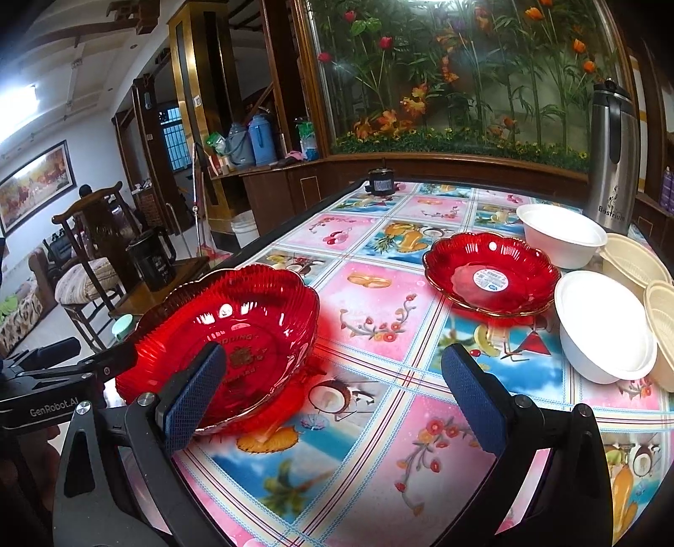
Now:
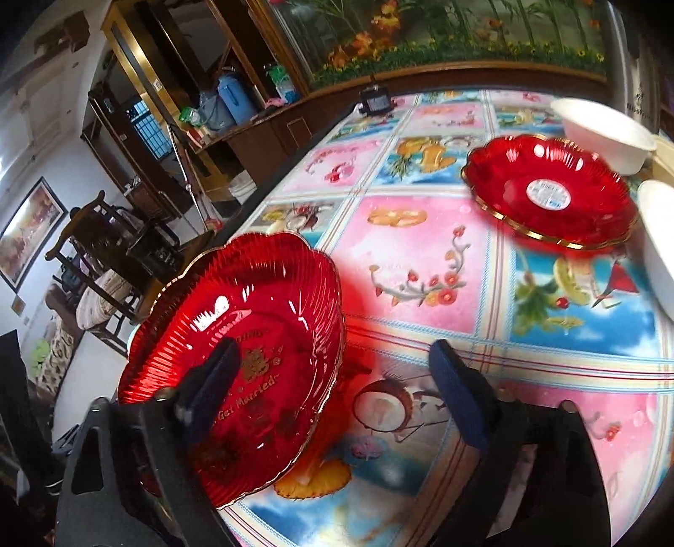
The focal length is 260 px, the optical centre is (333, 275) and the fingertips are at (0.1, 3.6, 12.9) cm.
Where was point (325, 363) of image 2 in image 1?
[295, 363]
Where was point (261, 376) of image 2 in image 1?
[246, 365]
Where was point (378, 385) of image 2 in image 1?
[329, 383]
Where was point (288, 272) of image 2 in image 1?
[283, 299]
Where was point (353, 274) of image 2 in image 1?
[327, 312]
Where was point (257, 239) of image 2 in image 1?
[265, 271]
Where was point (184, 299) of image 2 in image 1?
[193, 299]
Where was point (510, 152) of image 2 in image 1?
[469, 246]
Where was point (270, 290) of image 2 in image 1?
[265, 310]
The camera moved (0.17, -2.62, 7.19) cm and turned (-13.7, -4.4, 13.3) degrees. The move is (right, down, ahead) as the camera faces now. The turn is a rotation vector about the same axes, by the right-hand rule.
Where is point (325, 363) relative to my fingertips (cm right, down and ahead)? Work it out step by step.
In image 1: (295, 363)
Lens distortion: small
With the camera's turn undone = (295, 363) rotated by (13.7, 4.4, -13.3) degrees = (330, 302)
Parallax in y = 302 - 363 = -61 px
Pixels from centre = 302 - 275 = 27 px
Depth = (focal length × move down - pixels from centre × move ahead) / parallax = (260 × (-2.62) - 27 × 7.19) / (-61) = (-681.2 - 194.13) / (-61) = -875.33 / (-61) = 14.3 cm
Right of the camera ≈ -0.5 cm
Down from the camera ≈ 5.1 cm
Offset = (right, down, depth) - fingertips = (-0.5, 5.1, 14.3) - (0.1, 3.6, 12.9) = (-0.6, 1.5, 1.4) cm
If I closed now, would that point be between the fingertips? maybe
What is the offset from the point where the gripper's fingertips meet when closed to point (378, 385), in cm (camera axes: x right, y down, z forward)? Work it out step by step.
In image 1: (329, 383)
Lens distortion: small
With the camera's turn undone = (329, 383) rotated by (13.7, 4.4, -13.3) degrees = (365, 312)
Parallax in y = 312 - 385 = -73 px
Pixels from centre = 312 - 275 = 37 px
Depth = (focal length × move down - pixels from centre × move ahead) / parallax = (260 × (-2.62) - 37 × 7.19) / (-73) = (-681.2 - 266.03) / (-73) = -947.23 / (-73) = 13.0 cm
Right of the camera ≈ 2.4 cm
Down from the camera ≈ 6.0 cm
Offset = (right, down, depth) - fingertips = (2.4, 6.0, 13.0) - (0.1, 3.6, 12.9) = (2.3, 2.4, 0.1) cm
If I closed now, would that point be between the fingertips? no
